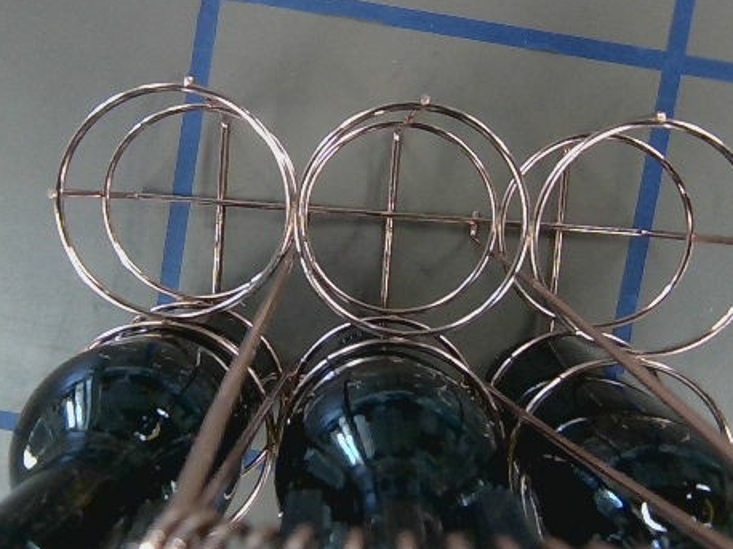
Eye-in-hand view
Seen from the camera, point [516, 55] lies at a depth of 14.8 inches.
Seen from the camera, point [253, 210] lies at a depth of 15.0 inches.
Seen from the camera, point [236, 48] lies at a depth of 14.6 inches.
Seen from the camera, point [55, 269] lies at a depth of 15.1 inches.
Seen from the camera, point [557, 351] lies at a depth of 13.2 inches.
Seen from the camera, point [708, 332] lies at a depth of 15.4 inches.
